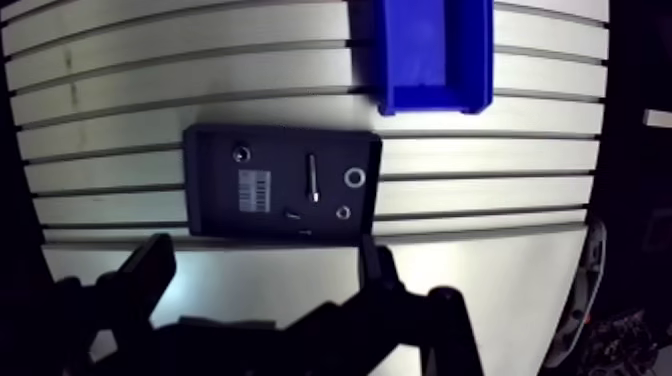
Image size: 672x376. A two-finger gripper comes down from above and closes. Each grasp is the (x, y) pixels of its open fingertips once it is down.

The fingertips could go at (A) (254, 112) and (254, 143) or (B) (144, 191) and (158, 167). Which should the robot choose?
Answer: A

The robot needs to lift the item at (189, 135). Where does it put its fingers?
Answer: [[279, 227], [279, 251]]

